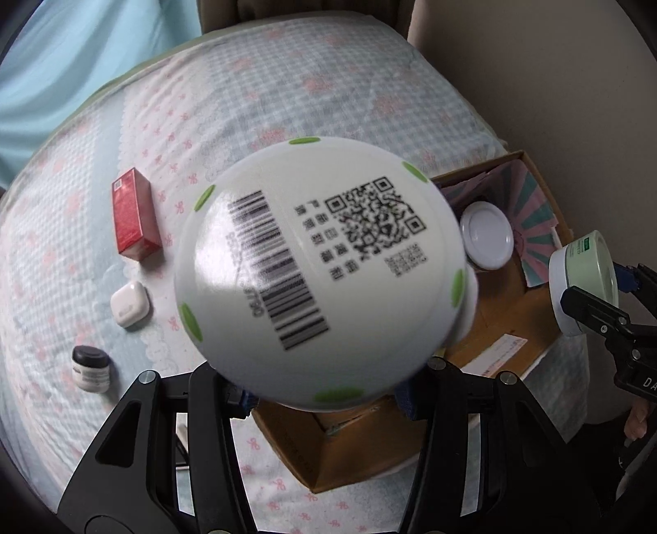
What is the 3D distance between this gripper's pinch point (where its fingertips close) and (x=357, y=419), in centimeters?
14.3

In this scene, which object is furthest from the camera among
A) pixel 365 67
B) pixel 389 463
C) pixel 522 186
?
pixel 365 67

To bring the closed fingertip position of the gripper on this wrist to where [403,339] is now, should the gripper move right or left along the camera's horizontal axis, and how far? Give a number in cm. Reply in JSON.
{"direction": "right", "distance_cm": 1.7}

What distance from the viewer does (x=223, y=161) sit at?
274mm

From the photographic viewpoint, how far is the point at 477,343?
8.28 inches

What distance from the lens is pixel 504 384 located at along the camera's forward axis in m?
0.061

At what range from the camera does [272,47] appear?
0.340 m

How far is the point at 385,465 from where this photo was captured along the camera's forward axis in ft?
0.409

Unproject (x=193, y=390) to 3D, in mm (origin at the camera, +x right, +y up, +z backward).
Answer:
(-42, -42, -61)

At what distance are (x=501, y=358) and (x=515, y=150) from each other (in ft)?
1.712

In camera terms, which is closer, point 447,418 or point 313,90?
point 447,418

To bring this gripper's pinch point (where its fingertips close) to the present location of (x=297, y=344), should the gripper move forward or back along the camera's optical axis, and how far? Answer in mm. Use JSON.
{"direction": "back", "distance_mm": 80}

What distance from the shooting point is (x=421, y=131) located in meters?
0.304

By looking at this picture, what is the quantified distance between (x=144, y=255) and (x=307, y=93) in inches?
11.88

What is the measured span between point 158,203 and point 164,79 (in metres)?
0.277

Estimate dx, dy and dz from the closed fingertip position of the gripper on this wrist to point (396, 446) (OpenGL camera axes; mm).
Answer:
(49, -105, -8)

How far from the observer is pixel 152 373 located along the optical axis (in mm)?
65

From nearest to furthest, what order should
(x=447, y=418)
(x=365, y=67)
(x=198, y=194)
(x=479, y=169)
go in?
1. (x=447, y=418)
2. (x=479, y=169)
3. (x=198, y=194)
4. (x=365, y=67)

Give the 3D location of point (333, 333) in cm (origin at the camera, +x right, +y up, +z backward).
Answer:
(0.1, -1.7, -5.1)

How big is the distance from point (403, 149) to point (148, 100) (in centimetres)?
43.5

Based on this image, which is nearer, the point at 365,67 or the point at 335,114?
the point at 335,114

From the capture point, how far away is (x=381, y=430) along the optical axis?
16.7 cm

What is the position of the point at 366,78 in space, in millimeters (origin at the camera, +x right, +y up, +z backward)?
(58, 274, -328)

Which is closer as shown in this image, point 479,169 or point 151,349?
point 479,169

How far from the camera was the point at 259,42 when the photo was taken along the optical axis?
0.342 meters

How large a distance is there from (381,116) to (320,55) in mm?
175

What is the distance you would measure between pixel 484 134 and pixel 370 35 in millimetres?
304
